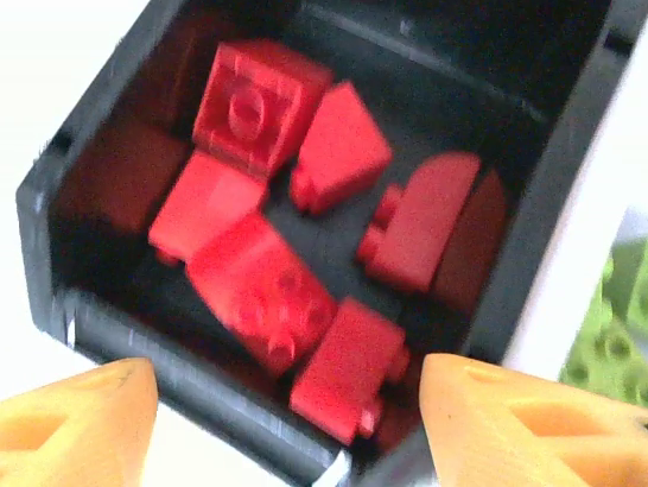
Suppose the black plastic bin at (484, 35) gets bumped leftward in the photo. Does that move it toward the centre? -> yes
If the photo is cropped starting at the upper edge, would the red lego at (344, 155) be removed before the small red plastic brick at (360, 353)? -> yes
On which side should I place a label so it stays clear of the black plastic bin at (484, 35), right or left? -> left
